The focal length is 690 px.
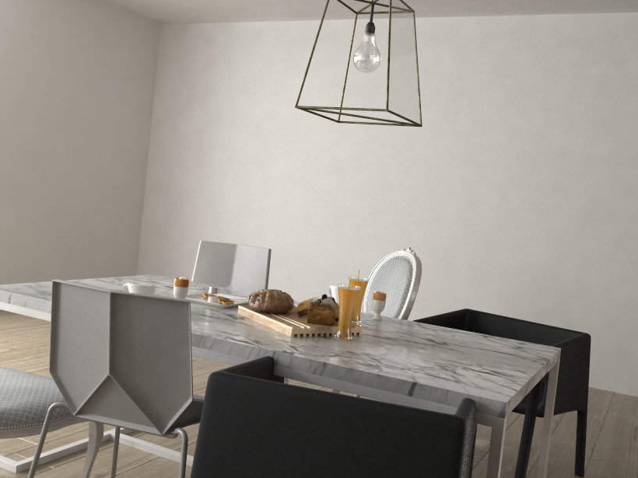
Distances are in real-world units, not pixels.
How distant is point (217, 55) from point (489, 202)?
2.58 meters

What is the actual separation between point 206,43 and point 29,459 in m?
4.14

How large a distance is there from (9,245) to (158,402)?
3.75 metres

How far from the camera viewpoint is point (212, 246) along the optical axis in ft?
11.1

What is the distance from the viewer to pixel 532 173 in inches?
178

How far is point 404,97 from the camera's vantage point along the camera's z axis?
6.84 feet

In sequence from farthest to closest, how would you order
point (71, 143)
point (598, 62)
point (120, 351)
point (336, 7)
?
point (71, 143) → point (336, 7) → point (598, 62) → point (120, 351)

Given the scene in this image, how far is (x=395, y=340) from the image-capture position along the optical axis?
216 centimetres

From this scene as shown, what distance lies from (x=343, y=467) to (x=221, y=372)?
34 cm

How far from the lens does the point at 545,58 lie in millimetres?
4493

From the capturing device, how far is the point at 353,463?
141cm

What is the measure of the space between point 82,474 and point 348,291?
93 cm

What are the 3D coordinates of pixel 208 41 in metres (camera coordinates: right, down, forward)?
(-0.91, -1.64, 5.73)

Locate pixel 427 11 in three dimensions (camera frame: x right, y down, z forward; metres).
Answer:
(0.75, -1.57, 4.71)

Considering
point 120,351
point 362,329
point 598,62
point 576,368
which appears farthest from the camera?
point 598,62

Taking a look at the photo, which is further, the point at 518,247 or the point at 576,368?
the point at 518,247

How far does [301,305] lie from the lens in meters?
2.25

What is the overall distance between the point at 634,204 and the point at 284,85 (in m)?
2.69

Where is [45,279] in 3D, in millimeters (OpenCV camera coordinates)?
(-2043, 302, 5199)

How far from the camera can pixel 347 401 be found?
1.44 meters

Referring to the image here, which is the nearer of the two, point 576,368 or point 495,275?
point 576,368

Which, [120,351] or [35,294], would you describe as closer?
[120,351]

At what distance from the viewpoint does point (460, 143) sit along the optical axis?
475 centimetres
